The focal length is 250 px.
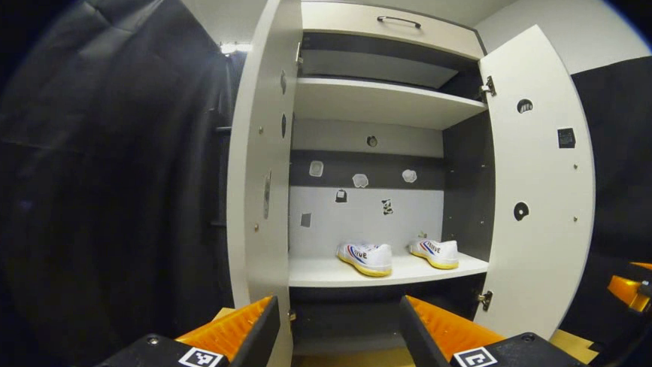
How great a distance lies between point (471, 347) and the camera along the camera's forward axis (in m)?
0.067

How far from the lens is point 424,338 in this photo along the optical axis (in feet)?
0.275

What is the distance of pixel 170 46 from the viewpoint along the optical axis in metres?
0.530

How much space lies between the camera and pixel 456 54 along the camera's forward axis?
0.470 meters

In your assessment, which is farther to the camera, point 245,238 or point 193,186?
point 193,186

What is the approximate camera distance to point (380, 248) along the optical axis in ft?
1.425

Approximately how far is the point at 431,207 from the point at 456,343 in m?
0.674

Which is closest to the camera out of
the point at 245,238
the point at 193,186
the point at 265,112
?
the point at 245,238

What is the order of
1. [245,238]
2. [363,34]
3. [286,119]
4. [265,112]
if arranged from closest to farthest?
[245,238] → [265,112] → [286,119] → [363,34]

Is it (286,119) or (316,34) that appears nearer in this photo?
(286,119)

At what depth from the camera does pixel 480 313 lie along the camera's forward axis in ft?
1.282

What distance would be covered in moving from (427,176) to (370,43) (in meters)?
0.471

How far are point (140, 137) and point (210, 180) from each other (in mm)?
413

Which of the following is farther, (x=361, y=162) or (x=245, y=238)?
(x=361, y=162)

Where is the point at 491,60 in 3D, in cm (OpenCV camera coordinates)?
(38.9, -34.4, 40.0)

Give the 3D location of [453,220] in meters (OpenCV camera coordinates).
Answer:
(0.370, 0.121, 0.622)

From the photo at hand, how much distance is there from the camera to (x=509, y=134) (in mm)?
383

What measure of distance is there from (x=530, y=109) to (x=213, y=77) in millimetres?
1152

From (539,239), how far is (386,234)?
447 mm

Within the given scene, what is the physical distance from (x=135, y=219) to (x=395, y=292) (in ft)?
2.613

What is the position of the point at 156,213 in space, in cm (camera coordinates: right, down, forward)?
(-52.8, 9.7, 60.7)

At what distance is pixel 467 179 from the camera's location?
564 mm

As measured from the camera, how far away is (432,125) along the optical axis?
2.178 ft
